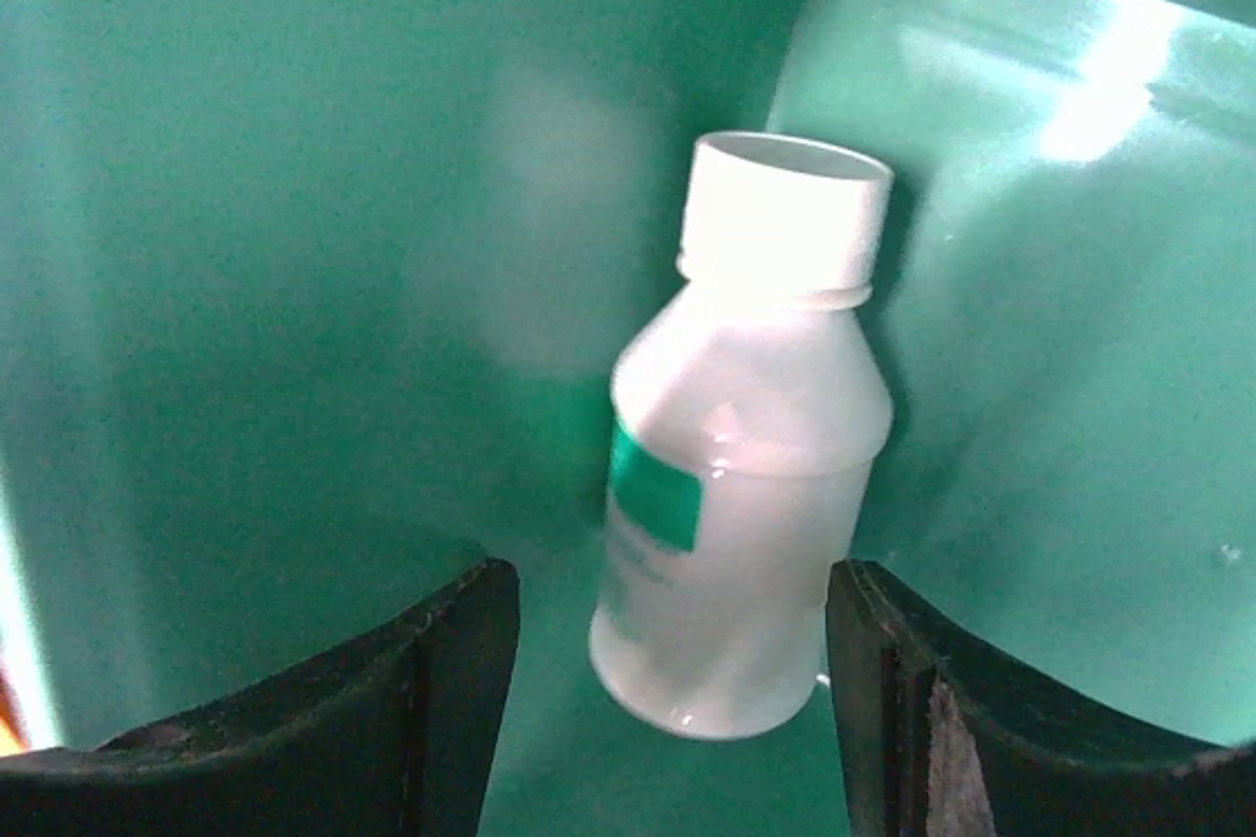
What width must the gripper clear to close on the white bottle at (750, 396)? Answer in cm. roughly 4.1 centimetres
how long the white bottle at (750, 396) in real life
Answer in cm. roughly 9.8 centimetres
